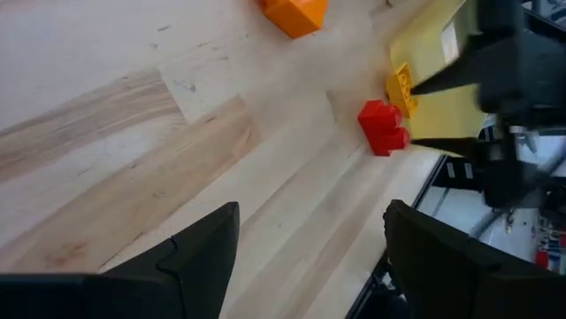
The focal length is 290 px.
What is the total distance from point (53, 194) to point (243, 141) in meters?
0.123

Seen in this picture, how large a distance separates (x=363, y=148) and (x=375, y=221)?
0.323 ft

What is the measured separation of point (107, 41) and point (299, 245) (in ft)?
0.714

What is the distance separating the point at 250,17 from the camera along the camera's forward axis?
226 mm

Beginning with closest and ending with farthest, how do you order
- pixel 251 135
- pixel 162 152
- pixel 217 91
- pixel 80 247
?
pixel 80 247 < pixel 162 152 < pixel 217 91 < pixel 251 135

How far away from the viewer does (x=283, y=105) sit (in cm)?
25.3

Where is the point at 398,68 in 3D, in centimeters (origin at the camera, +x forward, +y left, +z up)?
(34.7, -13.8, 11.4)

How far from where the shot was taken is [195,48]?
0.196 metres

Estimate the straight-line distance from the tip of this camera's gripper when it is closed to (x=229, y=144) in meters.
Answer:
0.125

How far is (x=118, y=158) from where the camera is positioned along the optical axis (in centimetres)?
16.8

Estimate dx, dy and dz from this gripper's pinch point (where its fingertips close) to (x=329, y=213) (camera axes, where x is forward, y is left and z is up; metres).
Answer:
(0.192, -0.036, -0.035)

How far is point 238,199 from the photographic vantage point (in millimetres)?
225

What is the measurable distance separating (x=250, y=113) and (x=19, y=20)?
14.0cm

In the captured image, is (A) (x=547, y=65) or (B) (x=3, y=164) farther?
(A) (x=547, y=65)

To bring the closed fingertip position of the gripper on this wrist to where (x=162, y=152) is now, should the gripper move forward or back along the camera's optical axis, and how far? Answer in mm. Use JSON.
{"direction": "forward", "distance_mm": 75}

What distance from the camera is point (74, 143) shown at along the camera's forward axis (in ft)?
0.503

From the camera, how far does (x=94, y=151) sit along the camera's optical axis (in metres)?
0.160

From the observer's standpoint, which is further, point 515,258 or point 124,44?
point 124,44

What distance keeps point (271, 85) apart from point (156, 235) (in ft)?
0.475

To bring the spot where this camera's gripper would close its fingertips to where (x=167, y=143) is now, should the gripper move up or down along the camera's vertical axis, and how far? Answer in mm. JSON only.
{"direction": "up", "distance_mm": 31}

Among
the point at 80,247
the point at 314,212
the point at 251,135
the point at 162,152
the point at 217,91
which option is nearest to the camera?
the point at 80,247

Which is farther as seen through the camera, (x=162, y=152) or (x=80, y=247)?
(x=162, y=152)

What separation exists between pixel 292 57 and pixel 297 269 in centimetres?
19.7

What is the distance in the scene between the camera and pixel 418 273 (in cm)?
8.0

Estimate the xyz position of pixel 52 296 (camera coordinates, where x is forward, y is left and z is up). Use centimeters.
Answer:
(3.6, 2.9, -1.7)

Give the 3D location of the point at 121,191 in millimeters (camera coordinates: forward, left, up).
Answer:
(170, 98, -18)

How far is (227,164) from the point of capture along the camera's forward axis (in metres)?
0.217
